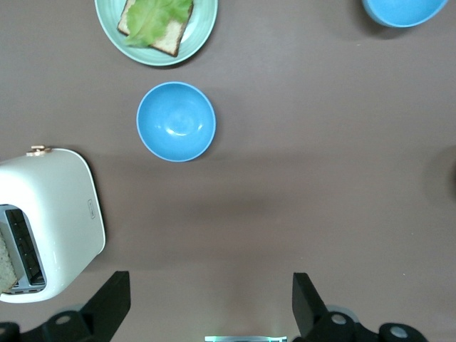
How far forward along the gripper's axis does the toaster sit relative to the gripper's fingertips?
approximately 0.246 m
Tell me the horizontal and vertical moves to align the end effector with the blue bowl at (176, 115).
left: 0.090 m, then up: 0.139 m
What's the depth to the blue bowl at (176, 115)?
approximately 0.508 m
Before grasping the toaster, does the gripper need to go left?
yes
